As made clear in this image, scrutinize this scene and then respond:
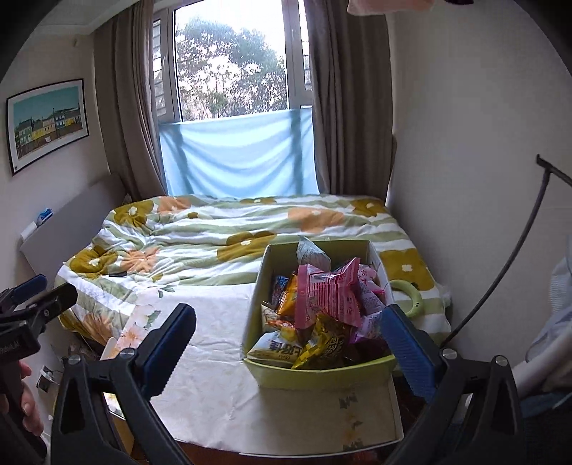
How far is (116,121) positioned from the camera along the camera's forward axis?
1.15 meters

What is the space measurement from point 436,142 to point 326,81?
2.518 feet

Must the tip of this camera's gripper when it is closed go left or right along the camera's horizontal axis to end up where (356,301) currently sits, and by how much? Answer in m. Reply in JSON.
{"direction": "right", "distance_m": 0.122}

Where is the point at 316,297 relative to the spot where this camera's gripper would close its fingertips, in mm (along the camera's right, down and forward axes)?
(50, 54, 229)

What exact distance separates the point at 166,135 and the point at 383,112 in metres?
1.68

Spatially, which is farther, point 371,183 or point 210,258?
point 371,183

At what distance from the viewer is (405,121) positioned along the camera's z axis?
1.08 metres

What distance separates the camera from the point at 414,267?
2.801 feet

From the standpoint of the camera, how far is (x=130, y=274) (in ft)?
3.15

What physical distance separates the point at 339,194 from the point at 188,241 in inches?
43.93

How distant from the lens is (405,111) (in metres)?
1.04

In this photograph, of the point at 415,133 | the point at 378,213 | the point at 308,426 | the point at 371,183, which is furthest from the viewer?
the point at 371,183

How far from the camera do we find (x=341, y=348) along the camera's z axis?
329 mm

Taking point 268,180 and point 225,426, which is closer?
point 225,426

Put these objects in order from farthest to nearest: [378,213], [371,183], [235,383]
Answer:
1. [371,183]
2. [378,213]
3. [235,383]

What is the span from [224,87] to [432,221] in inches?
66.75

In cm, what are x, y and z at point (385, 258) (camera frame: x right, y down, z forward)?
(45.0, 6.5, 92.8)

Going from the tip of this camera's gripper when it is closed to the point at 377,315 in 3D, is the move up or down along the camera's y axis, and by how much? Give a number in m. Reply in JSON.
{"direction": "down", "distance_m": 0.082}

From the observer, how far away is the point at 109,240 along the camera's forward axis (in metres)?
1.03

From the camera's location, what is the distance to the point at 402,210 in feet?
4.42

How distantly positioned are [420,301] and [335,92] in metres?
1.27

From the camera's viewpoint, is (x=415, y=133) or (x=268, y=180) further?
(x=268, y=180)

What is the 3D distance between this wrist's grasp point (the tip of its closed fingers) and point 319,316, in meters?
0.23

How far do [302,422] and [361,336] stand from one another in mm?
204

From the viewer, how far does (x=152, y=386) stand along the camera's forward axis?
0.205 ft

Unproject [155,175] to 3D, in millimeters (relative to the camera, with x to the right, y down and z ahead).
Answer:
(-1035, -538, 1466)

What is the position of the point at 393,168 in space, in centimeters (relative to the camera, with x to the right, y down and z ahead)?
(78.2, -54.6, 140.1)
